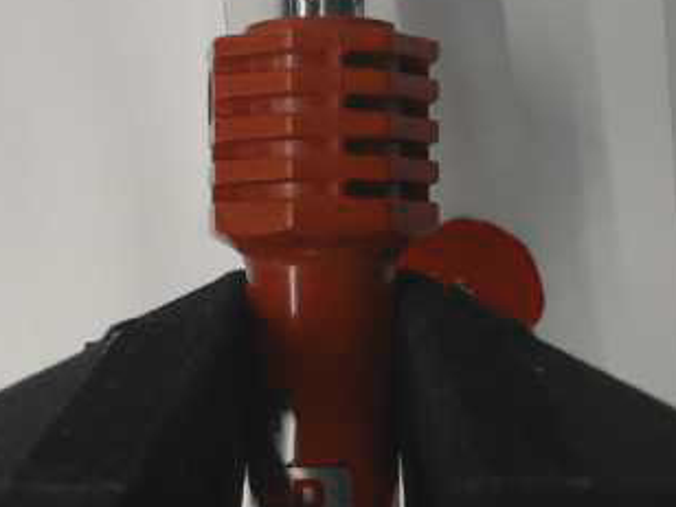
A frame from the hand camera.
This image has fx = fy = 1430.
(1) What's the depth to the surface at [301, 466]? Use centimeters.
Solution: Depth: 14.6 cm.
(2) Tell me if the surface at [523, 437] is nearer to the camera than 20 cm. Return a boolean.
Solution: true
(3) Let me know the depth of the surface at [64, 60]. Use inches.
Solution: 8.2 in from the camera.
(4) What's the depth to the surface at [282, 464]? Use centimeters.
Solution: About 14.7 cm from the camera.
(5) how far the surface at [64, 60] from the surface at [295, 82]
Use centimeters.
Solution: approx 7.4 cm
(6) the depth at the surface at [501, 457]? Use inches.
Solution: That's 3.6 in.
